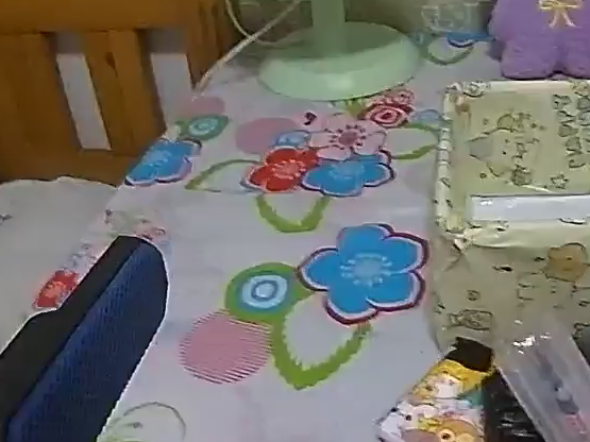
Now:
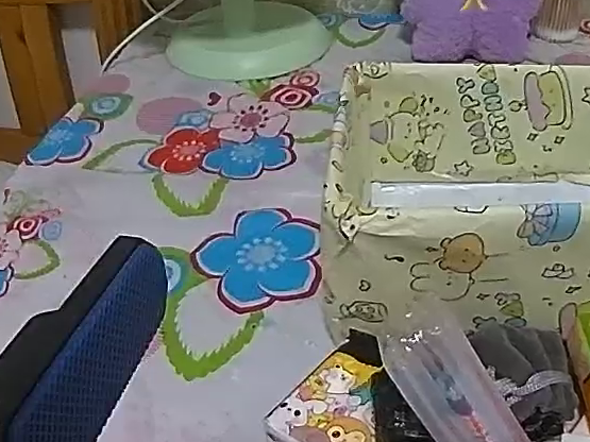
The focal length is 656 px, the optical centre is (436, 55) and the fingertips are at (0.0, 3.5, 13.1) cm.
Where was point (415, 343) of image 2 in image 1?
[527, 347]
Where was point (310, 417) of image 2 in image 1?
[421, 421]
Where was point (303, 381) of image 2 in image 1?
[413, 388]
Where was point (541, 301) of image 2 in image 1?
out of view
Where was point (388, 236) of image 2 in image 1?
[498, 248]
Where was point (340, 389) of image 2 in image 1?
[448, 394]
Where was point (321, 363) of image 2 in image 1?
[430, 370]
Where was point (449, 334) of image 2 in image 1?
[557, 338]
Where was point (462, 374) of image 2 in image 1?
[569, 376]
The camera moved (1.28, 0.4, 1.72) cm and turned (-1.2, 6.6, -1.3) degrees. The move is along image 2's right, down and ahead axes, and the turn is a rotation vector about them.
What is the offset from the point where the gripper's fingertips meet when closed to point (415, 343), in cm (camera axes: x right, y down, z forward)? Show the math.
In image 1: (527, 347)
Lens distortion: too large to triangulate
Depth: about 23.0 cm
Right of the camera: about -0.8 cm
Down from the camera: about 10.9 cm
From the fingertips = (right, down, depth) - fingertips = (-0.8, 10.9, 23.0) - (0.0, 3.5, 13.1) = (-0.8, 7.4, 9.9) cm
Would the fingertips close on that exact spot? no
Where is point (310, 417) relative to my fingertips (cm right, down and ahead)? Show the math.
In image 1: (421, 421)
Lens distortion: too large to triangulate
Depth: about 25.3 cm
Right of the camera: about -5.5 cm
Down from the camera: about 15.9 cm
From the fingertips = (right, down, depth) - fingertips = (-5.5, 15.9, 25.3) - (0.0, 3.5, 13.1) = (-5.5, 12.4, 12.2) cm
Would the fingertips close on that exact spot? no
